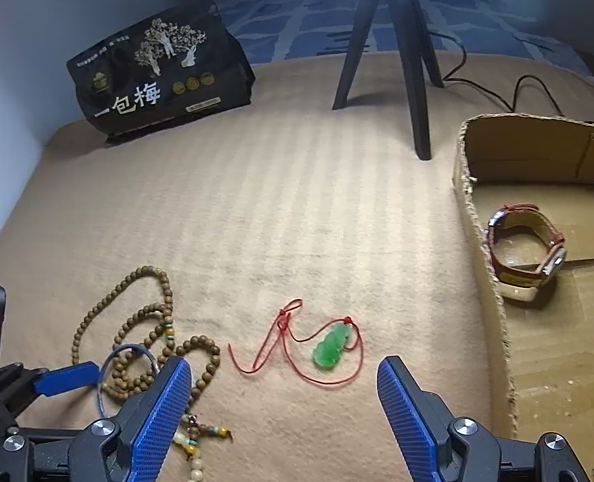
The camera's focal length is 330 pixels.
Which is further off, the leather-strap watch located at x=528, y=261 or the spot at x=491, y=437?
The leather-strap watch located at x=528, y=261.
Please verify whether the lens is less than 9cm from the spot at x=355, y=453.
No.
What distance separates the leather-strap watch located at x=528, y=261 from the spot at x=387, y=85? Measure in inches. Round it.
10in.
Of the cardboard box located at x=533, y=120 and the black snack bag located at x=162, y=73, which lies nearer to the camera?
The cardboard box.
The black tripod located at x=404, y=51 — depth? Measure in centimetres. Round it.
23cm.
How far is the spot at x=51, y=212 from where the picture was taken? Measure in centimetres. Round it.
38cm.
